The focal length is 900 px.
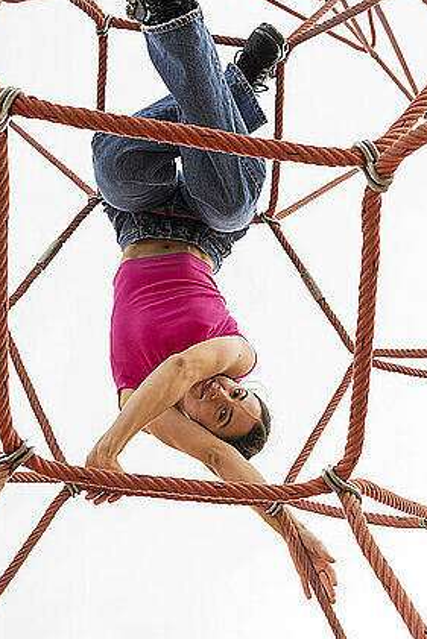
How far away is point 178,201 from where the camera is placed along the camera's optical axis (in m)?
1.37

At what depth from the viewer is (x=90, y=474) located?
890 mm

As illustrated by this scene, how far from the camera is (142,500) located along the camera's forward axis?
211 centimetres

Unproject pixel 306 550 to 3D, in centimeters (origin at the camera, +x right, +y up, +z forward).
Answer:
(12, -30, 115)

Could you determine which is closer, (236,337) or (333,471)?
(333,471)

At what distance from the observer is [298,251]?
2510mm

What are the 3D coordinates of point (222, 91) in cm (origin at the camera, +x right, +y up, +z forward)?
(1, 27, 105)

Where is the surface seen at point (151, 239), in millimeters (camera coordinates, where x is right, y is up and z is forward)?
(-97, 125, 1398)

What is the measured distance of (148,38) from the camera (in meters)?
1.00

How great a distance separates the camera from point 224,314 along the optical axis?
1378mm

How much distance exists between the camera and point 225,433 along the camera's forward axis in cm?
131

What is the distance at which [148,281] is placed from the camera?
1382mm

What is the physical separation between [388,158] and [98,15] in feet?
3.81

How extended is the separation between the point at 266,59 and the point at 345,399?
4.10 ft

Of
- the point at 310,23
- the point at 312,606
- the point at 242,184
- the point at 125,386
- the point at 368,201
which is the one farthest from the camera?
the point at 312,606

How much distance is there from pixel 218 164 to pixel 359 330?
1.29 ft

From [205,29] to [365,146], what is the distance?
0.33 m

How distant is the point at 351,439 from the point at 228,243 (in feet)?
2.19

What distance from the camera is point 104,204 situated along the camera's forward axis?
1.55 metres

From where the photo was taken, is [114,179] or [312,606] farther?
[312,606]

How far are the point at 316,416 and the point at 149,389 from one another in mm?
1226

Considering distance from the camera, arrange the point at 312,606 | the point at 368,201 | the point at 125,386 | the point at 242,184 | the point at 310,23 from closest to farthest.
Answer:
the point at 368,201 < the point at 242,184 < the point at 125,386 < the point at 310,23 < the point at 312,606
